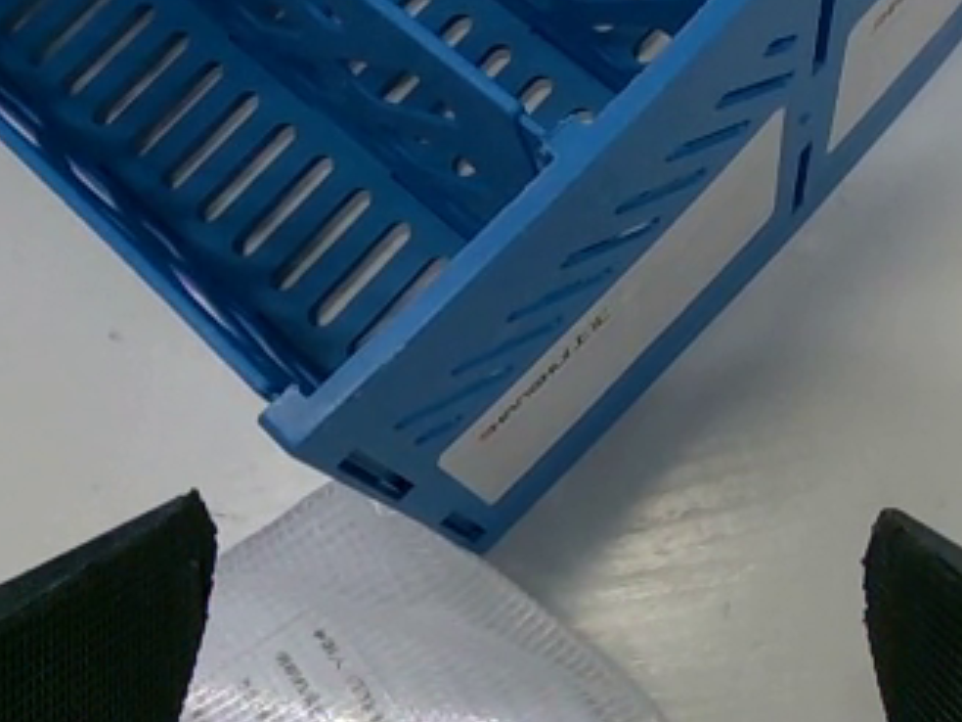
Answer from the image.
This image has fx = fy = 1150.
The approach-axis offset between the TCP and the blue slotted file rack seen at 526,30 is 0.17 m.
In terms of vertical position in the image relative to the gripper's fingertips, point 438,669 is further down.
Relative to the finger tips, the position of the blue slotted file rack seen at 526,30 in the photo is higher.
